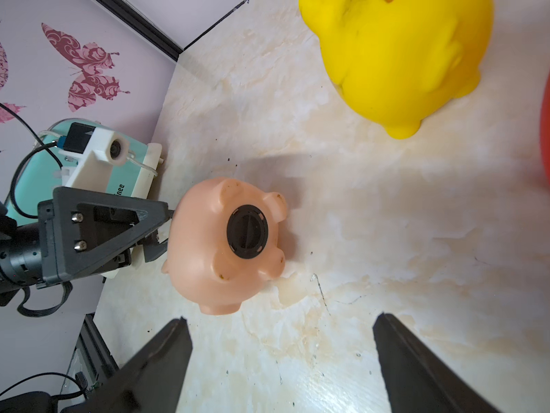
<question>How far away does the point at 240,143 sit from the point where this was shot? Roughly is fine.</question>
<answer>36 cm</answer>
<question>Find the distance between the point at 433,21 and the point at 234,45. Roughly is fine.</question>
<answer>44 cm</answer>
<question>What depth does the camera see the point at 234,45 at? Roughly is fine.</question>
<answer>46 cm</answer>
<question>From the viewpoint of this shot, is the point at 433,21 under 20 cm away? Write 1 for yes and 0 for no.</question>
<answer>1</answer>
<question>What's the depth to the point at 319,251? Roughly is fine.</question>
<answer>23 cm</answer>
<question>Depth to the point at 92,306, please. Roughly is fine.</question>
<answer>62 cm</answer>
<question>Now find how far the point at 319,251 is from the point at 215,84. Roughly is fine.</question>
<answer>41 cm</answer>
